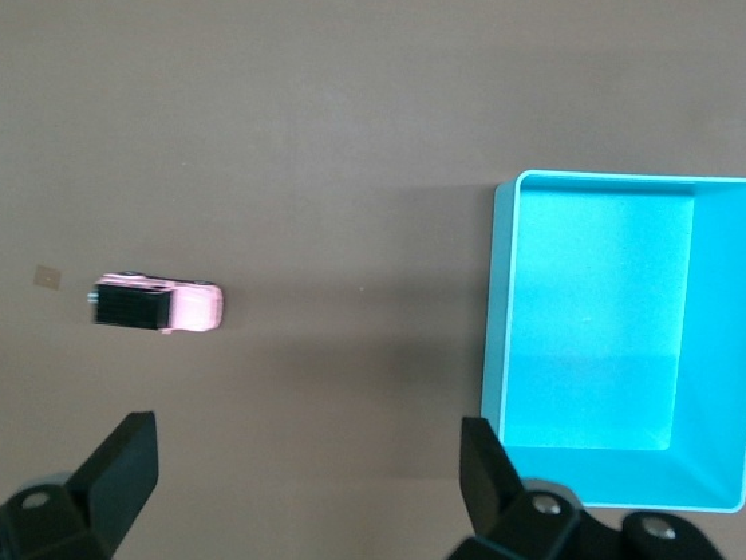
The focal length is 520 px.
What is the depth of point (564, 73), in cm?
56.5
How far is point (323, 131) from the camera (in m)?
0.570
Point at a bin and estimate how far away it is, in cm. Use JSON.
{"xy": [500, 320], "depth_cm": 50.9}
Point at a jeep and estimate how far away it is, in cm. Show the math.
Position in the image: (164, 307)
Edges: (88, 295), (223, 310)
Apparent span = sqrt((223 - 88)**2 + (310 - 295)**2) = 136 px
Actual span ~ 13.5 cm
Distance = focal length * actual span / apparent span = 520 * 13.5 / 136 = 51.6 cm
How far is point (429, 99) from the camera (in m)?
0.567
